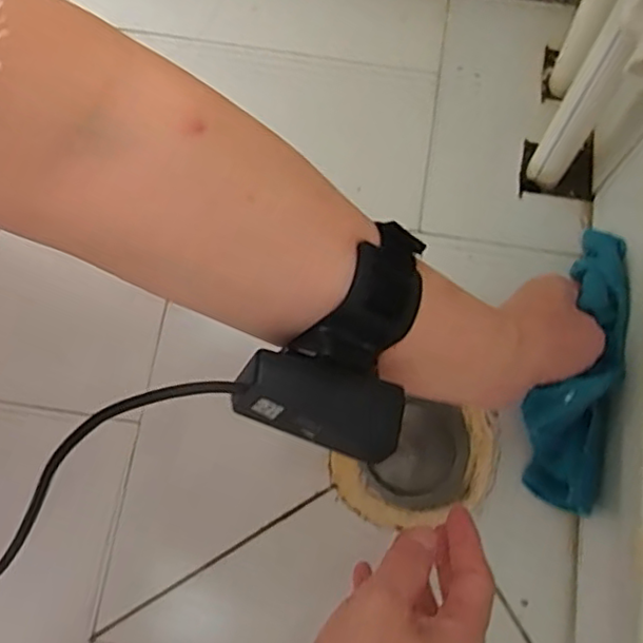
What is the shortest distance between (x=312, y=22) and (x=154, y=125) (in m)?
0.353

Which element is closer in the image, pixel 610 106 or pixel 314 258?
pixel 314 258

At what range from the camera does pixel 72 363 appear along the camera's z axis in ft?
1.548

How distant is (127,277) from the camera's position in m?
0.269

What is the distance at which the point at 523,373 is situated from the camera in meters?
0.332

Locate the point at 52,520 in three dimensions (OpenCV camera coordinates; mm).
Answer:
(-173, 128, 429)

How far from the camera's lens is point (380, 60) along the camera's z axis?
0.516m

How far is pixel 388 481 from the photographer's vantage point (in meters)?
0.435

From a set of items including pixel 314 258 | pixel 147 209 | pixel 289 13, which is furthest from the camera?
pixel 289 13

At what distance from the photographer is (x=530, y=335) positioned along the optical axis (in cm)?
32.4

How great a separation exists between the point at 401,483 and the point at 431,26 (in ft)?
1.146

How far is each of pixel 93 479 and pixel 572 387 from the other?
0.992 ft

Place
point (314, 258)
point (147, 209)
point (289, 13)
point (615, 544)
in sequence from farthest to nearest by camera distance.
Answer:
point (289, 13) → point (615, 544) → point (314, 258) → point (147, 209)

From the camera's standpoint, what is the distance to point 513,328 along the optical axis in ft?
1.038

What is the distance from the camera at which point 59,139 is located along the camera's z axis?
0.692 feet

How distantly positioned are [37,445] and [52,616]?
0.106 metres

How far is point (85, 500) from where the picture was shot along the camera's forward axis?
43.4 cm

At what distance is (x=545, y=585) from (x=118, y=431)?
29.0cm

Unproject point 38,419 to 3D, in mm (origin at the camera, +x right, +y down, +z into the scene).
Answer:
(-187, 64, 443)

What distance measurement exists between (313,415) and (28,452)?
0.260 m

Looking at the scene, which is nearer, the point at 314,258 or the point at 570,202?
the point at 314,258

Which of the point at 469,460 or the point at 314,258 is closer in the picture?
the point at 314,258

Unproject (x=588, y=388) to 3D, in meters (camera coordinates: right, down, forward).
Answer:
(0.142, 0.036, 0.351)
